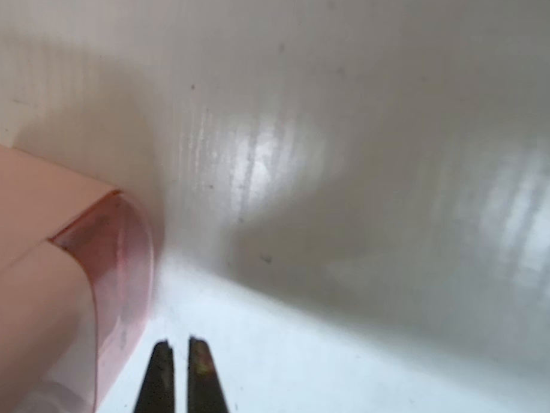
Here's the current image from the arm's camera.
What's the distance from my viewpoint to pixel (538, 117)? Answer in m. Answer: Its depth is about 0.084 m.
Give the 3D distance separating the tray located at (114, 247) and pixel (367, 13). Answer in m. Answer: 0.076 m or so.
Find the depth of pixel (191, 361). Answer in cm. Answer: It's roughly 9.2 cm from the lens.
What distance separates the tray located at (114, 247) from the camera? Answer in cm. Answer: Close to 9.9 cm.
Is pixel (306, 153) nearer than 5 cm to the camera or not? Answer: no
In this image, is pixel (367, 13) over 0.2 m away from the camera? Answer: no
